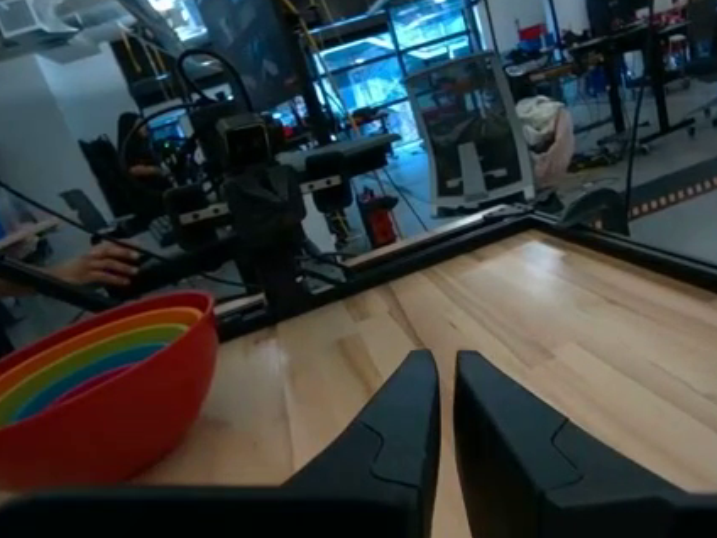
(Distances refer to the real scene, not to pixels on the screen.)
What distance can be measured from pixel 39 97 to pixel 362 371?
17.525 ft

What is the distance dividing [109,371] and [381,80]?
4.655 m

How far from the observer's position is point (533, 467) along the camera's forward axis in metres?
0.063

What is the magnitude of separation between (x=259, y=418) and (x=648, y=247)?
0.425 meters

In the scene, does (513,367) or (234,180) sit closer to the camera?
(513,367)

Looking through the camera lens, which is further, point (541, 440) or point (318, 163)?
point (318, 163)

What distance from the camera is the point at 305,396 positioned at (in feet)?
1.714

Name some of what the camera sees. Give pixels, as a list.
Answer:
- red bowl (83, 391)

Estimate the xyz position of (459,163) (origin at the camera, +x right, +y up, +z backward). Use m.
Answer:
(0.540, 0.563, -2.919)

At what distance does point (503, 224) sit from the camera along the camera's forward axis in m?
0.803

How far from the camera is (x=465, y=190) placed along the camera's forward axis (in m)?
2.883

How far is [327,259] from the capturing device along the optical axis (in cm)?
81.8

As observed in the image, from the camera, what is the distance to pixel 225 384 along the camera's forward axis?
610 millimetres

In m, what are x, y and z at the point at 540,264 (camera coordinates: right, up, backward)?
(0.216, 0.005, -0.640)

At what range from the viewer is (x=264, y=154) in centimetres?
58.9

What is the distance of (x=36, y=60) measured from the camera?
483.3 cm

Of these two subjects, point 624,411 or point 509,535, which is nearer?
point 509,535

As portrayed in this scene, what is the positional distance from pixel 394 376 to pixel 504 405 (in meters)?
0.018
